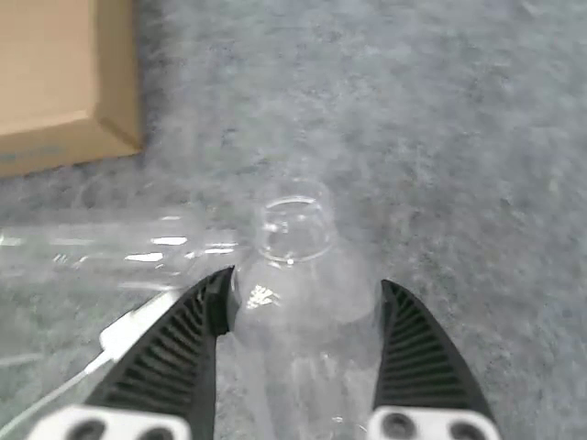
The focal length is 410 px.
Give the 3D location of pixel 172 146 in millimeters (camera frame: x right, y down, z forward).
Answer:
(-79, -45, 251)

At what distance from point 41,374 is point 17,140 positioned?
0.415ft

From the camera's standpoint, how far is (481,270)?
0.23 meters

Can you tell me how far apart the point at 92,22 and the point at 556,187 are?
27.0 cm

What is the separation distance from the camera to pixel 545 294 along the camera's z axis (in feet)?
0.74

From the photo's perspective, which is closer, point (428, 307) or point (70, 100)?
point (70, 100)

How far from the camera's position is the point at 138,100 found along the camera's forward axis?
256 millimetres

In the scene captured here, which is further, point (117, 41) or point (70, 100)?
point (117, 41)

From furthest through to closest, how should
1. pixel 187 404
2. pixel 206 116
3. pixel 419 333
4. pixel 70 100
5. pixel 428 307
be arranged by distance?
pixel 206 116 > pixel 428 307 > pixel 70 100 > pixel 419 333 > pixel 187 404

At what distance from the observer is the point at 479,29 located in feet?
0.85

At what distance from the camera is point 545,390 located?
21.7 centimetres

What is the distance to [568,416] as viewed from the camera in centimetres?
21.4

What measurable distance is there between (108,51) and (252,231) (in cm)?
12.6

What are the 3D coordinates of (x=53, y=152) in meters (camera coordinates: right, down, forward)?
(-0.135, -0.037, 0.226)

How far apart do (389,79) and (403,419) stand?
0.22 metres

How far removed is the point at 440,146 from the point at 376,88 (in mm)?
52

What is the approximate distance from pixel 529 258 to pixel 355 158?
112 millimetres

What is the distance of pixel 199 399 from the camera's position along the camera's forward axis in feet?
0.28

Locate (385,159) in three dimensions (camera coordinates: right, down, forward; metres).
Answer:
(0.049, -0.036, 0.243)

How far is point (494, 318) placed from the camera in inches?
8.84

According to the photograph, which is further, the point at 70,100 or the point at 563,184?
the point at 563,184

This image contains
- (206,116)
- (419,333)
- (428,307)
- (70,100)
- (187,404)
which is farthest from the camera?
(206,116)

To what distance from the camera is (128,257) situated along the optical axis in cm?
23.8
